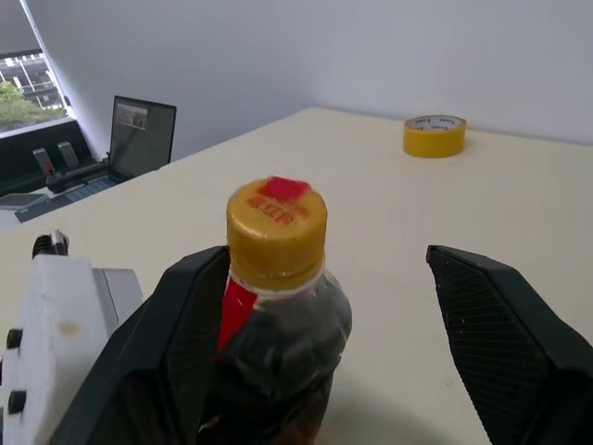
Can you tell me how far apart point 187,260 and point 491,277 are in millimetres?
66

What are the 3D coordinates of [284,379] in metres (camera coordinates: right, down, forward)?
(-0.002, 0.043, 0.100)

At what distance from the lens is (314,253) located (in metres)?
0.096

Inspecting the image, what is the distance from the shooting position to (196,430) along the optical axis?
0.071 meters

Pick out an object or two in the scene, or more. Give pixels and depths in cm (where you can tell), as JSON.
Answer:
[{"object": "small squat clear plastic bottle", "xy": [279, 316]}, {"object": "yellowish cap", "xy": [276, 231], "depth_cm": 9.2}, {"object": "open laptop", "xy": [140, 134], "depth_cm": 92.3}]

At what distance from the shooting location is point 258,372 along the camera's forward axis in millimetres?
98

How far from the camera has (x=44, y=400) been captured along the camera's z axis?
0.081 metres

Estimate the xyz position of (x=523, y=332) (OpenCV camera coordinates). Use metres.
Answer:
(0.041, 0.019, 0.064)

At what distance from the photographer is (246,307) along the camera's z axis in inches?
3.79

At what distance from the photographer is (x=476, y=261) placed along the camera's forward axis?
83 mm

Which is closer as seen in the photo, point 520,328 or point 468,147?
point 520,328

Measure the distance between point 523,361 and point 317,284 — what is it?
0.052m

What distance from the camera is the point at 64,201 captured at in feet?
2.821

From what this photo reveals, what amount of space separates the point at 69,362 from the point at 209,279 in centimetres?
3.8

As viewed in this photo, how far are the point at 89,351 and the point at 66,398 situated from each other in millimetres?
10

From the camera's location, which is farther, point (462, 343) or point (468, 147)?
point (468, 147)

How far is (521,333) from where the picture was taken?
0.065 metres
